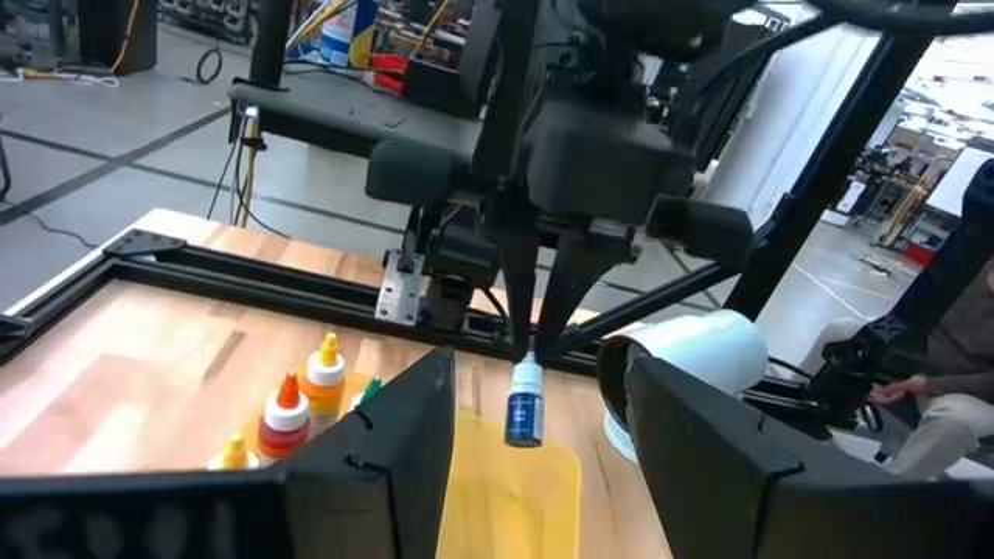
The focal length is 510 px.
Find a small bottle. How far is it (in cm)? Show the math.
Location: (284, 424)
Opposite edges: (260, 419), (309, 419)
Size in pixels = 309 - 260 = 49 px
True size: about 3.2 cm
Depth = focal length * true size / size in pixels = 510 * 3.2 / 49 = 33.3 cm
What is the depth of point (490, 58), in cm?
100.9
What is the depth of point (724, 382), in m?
0.497
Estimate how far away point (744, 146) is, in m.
3.836
